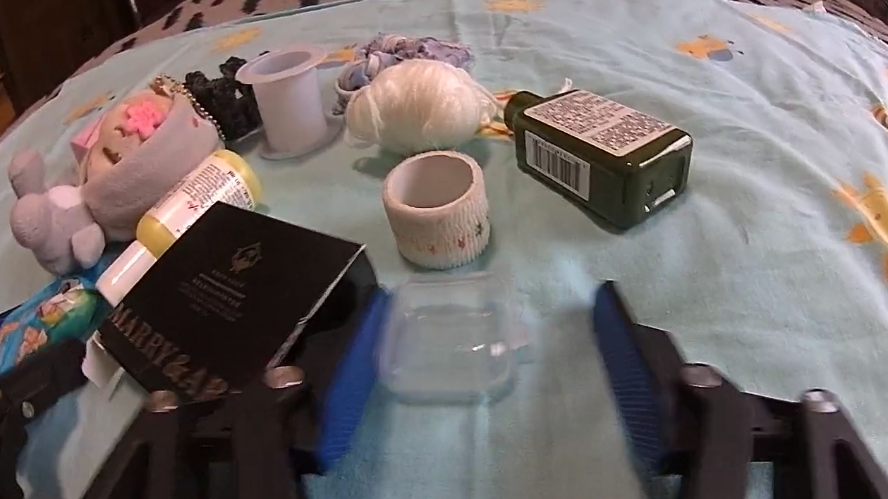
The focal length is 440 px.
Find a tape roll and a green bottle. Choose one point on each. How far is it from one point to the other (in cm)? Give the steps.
Tape roll: pixel (436, 211), depth ≈ 12.5 cm
Green bottle: pixel (602, 154), depth ≈ 13.8 cm
Gap in the image plane ≈ 5.5 cm
Depth gap = 13.8 - 12.5 = 1.3 cm
Distance = sqrt(gap in the image plane^2 + depth gap^2) = sqrt(5.5^2 + 1.3^2) = 5.7 cm
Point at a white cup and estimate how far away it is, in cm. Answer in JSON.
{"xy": [288, 101], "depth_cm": 19.0}
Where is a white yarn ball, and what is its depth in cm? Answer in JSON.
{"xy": [419, 108], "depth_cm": 16.5}
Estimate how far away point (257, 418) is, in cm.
6.1
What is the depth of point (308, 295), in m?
0.10
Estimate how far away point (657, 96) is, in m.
0.21
